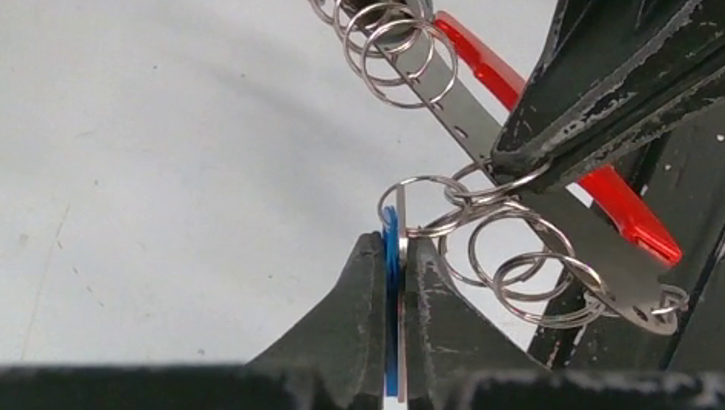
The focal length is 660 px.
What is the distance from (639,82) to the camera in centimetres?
12.0

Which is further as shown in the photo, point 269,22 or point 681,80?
point 269,22

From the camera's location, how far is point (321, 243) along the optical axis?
431mm

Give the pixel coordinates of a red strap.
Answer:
(481, 60)

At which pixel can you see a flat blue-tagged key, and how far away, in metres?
(389, 295), 0.109 metres

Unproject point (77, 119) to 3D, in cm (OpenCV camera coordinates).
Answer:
(-18.3, -5.6, 43.5)

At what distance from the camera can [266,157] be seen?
0.428 metres

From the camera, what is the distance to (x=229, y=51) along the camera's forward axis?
422 millimetres

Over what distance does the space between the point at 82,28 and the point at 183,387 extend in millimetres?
445

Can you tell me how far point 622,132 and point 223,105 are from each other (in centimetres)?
33.4

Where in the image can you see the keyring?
[486,183]

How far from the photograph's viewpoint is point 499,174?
0.465ft

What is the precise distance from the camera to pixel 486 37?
409mm

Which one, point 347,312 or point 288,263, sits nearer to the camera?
point 347,312

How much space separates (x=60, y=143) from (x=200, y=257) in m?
0.116

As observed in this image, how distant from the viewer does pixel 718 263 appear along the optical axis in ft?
1.337

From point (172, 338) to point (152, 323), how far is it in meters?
0.016

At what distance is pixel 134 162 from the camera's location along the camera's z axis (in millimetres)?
435

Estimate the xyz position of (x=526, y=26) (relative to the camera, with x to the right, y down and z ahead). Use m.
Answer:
(0.103, -0.113, 0.406)

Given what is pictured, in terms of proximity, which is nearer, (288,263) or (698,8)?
(698,8)
